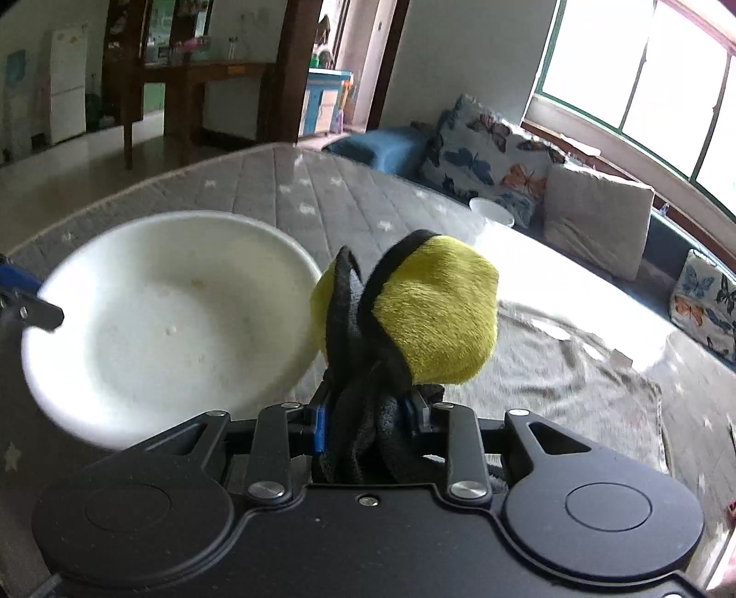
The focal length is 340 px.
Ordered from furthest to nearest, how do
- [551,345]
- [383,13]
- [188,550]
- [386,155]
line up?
[383,13], [386,155], [551,345], [188,550]

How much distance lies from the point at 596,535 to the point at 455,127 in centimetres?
169.8

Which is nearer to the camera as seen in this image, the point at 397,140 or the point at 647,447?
the point at 647,447

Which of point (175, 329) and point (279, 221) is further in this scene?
point (279, 221)

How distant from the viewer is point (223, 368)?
0.21 m

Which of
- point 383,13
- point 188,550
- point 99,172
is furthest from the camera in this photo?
point 383,13

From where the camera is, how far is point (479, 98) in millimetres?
1510

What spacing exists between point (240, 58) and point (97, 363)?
98.44 inches

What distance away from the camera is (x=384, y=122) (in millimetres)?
1796

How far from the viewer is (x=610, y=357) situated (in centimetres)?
31.7

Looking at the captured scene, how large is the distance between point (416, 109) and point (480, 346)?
1.91 meters

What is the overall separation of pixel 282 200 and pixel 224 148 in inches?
97.53

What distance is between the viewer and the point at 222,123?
7.423ft

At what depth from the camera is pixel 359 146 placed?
3.815 ft

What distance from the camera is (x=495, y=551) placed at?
0.04m

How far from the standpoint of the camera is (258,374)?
8.24 inches

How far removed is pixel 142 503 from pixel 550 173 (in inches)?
66.33

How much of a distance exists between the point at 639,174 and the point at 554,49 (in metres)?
1.04

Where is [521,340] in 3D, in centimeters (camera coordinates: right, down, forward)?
(14.6, 3.3, 30.8)

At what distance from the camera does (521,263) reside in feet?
1.42

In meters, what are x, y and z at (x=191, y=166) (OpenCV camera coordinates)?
(-0.286, -0.224, 0.467)

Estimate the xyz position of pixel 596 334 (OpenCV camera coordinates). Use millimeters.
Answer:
(270, 34, 346)

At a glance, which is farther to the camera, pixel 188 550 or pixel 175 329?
pixel 175 329
